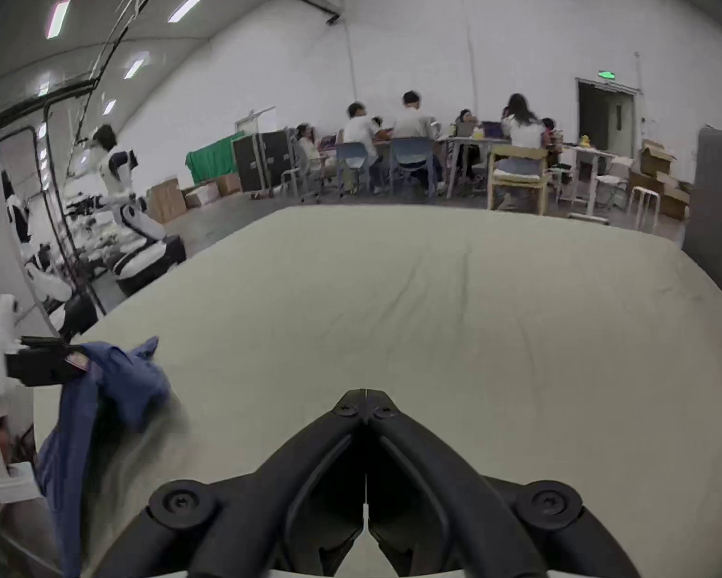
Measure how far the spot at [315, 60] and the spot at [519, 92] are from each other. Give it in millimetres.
4603 millimetres

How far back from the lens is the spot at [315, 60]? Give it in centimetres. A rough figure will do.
476 centimetres

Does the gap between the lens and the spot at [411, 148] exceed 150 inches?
no

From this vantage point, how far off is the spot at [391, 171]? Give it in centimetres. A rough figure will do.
279 centimetres

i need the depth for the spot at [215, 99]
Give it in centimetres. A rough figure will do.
629 centimetres

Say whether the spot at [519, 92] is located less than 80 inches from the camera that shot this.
no

